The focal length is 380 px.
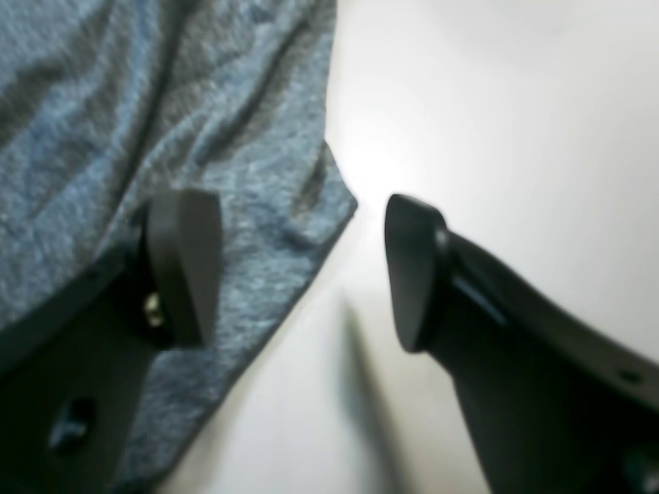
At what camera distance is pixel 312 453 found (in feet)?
0.474

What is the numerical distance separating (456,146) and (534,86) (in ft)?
0.171

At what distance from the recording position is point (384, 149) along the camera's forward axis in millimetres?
178

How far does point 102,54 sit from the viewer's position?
0.592 ft

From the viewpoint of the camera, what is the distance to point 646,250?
0.174 m

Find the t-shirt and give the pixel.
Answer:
(33, 152)

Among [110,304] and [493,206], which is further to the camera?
[493,206]

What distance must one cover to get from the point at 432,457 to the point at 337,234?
95 mm

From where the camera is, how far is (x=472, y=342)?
77 mm

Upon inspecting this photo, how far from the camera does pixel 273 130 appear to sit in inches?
6.92

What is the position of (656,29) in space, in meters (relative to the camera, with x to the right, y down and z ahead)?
(0.167, -0.112, 0.202)

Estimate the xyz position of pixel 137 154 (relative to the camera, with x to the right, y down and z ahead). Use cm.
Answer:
(-9.0, -4.3, 17.0)

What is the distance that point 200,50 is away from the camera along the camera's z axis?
0.606ft

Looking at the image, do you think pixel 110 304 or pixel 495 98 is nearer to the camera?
pixel 110 304

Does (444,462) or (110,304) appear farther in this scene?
(444,462)

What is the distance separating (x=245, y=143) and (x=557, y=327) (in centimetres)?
14.8

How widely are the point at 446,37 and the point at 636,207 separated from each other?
0.119 meters

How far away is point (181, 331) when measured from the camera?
0.282 feet
